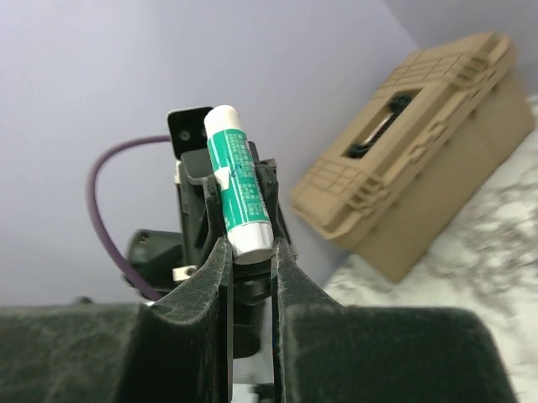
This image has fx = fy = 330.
| the glue stick physical width | 1.6 cm |
| camera range to the glue stick | 13.4 cm |
